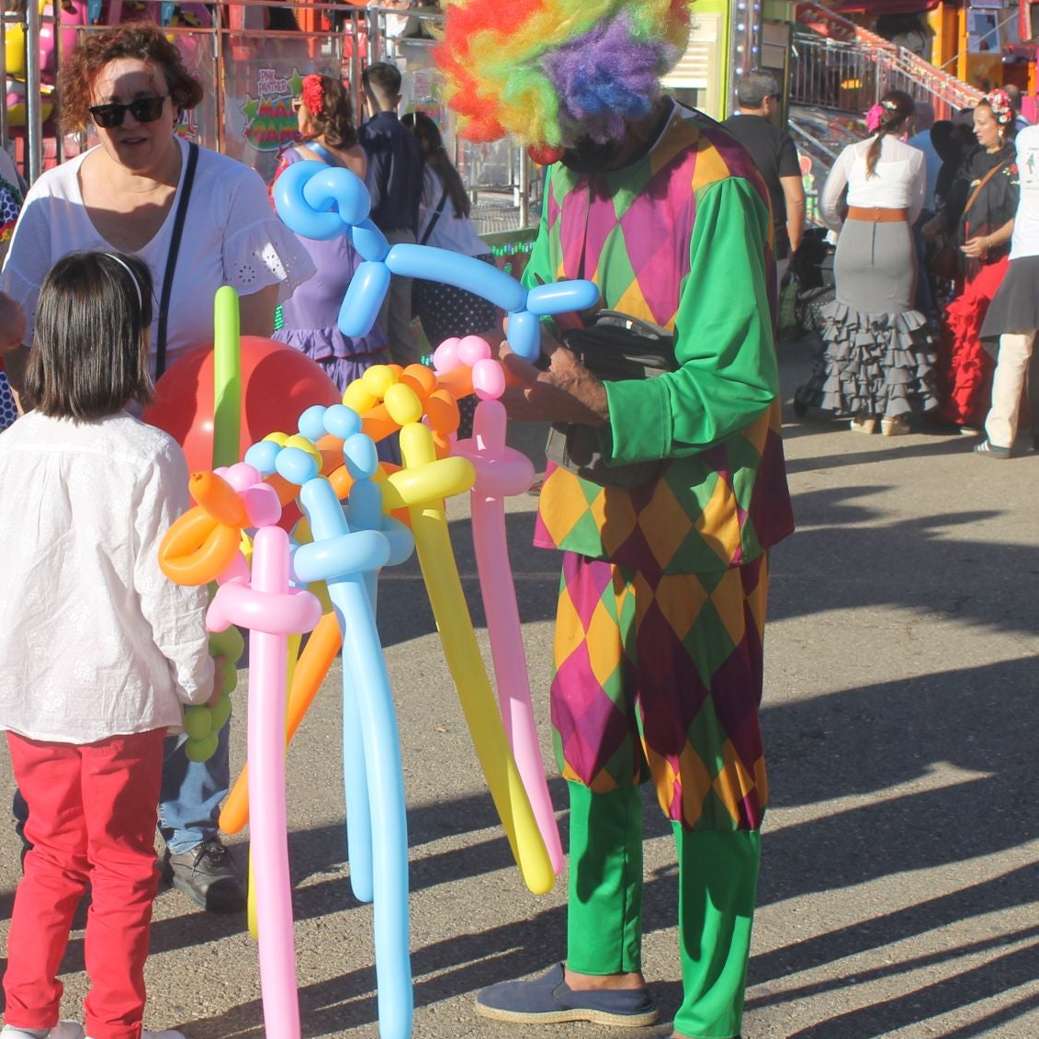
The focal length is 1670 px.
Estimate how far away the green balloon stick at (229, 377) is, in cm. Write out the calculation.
Edges: (228, 286), (226, 467)
Real size ≈ 28.8 cm
Apparent size = √((228 - 226)² + (467 - 286)²) = 181 px
Depth = focal length · real size / apparent size = 1670 · 28.8 / 181 = 265.7 cm
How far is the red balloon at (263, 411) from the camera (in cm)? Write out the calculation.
Edges: (158, 427), (313, 361)
Real size ≈ 28.9 cm
Apparent size = √((313 - 158)² + (427 - 361)²) = 168 px
Depth = focal length · real size / apparent size = 1670 · 28.9 / 168 = 287.3 cm
